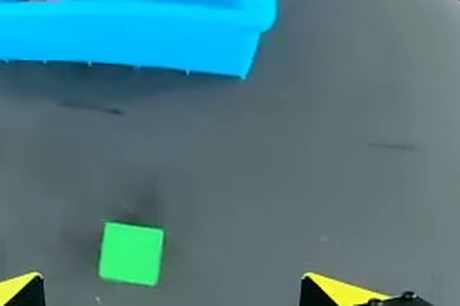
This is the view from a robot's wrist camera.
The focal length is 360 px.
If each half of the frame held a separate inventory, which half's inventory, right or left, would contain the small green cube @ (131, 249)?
left
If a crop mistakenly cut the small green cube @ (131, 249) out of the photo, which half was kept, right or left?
right
